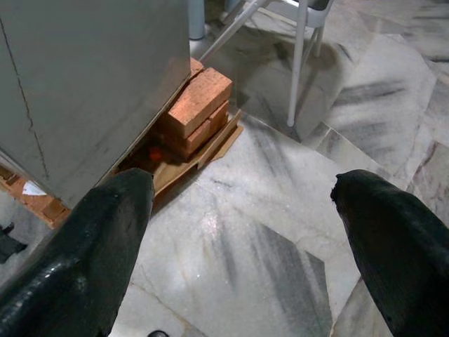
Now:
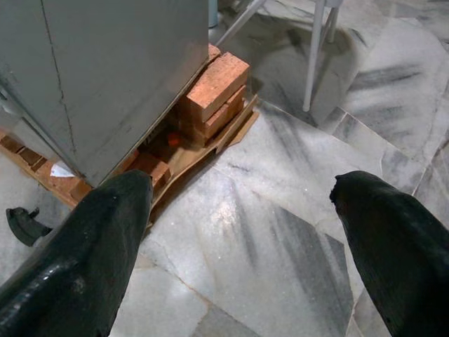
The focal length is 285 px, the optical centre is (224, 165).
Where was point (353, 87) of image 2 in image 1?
[338, 102]
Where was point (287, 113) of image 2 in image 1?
[271, 128]
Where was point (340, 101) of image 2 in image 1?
[325, 116]
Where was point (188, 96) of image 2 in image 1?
[169, 112]
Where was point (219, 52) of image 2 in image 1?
[202, 67]
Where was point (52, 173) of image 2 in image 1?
[24, 191]
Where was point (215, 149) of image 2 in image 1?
[197, 164]
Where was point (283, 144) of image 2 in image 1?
[267, 159]
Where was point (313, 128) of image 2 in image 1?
[297, 144]
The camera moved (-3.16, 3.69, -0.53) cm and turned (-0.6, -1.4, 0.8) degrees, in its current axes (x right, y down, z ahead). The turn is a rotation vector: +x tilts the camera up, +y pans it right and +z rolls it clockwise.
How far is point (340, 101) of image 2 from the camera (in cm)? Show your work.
Same point in image 1: (325, 116)
Lens distortion: small
With the camera's turn undone = (325, 116) rotated by (0.6, 1.4, -0.8) degrees = (332, 111)
Shift in y = 111 - 101 = 10 px
Pixels from centre = 111 - 165 = -54 px
Depth = (focal length × move down - pixels from centre × move ahead) / shift = (285 × 3.69 - (-54) × (-0.53)) / 10 = (1051.65 - 28.62) / 10 = 1023.03 / 10 = 102.3 cm
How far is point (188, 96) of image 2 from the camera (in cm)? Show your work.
Same point in image 1: (169, 112)
Lens distortion: small
With the camera's turn undone = (169, 112) rotated by (0.6, 1.4, -0.8) degrees = (175, 110)
Shift in y = 110 - 96 = 14 px
Pixels from centre = 110 - 165 = -55 px
Depth = (focal length × move down - pixels from centre × move ahead) / shift = (285 × 3.69 - (-55) × (-0.53)) / 14 = (1051.65 - 29.15) / 14 = 1022.5 / 14 = 73.0 cm
